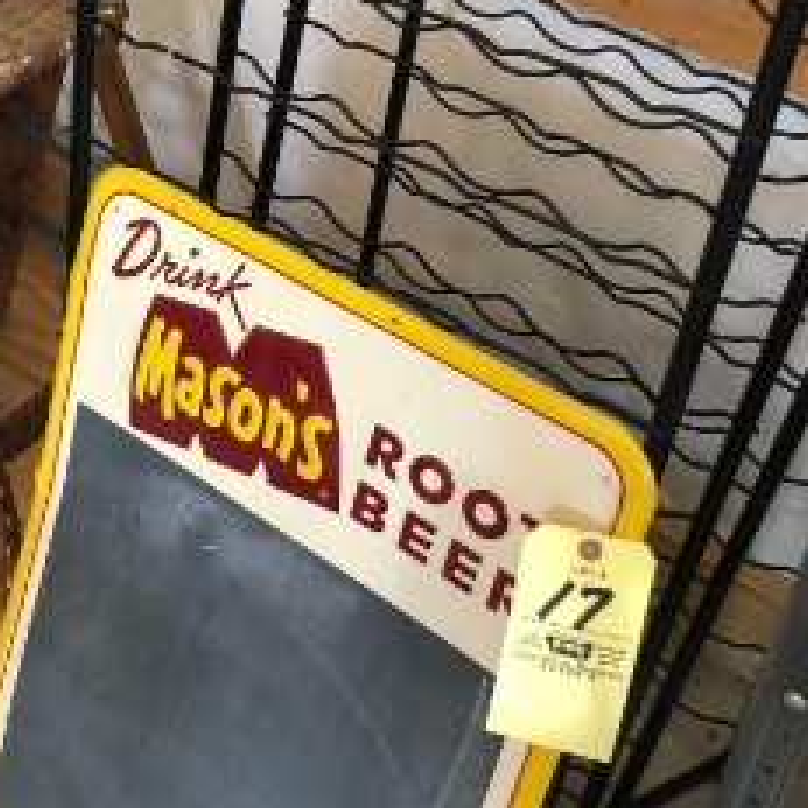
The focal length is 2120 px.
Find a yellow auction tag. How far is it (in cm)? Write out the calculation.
Position in the image: (571, 638)
Edges: (550, 746), (592, 533)
Span in pixels = √((592 − 550)² + (746 − 533)²) = 217 px
Real span ≈ 14.0 cm
Distance = focal length × real span / span in pixels = 2120 × 14.0 / 217 = 136.8 cm
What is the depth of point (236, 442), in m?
1.562
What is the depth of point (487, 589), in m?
1.454
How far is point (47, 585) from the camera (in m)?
1.724
